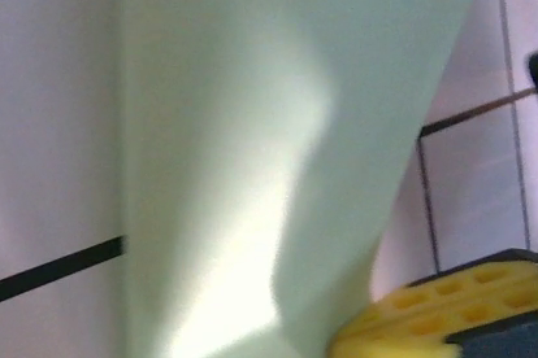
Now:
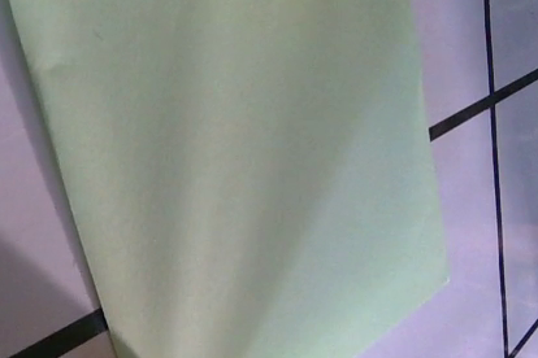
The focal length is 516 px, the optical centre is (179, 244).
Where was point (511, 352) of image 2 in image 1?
out of view
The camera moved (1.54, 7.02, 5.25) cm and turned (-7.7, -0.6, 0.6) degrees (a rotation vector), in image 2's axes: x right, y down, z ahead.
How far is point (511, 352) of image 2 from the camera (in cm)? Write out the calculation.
Match in image 1: out of view, so can't triangulate
Depth by eye ≈ 19.7 cm
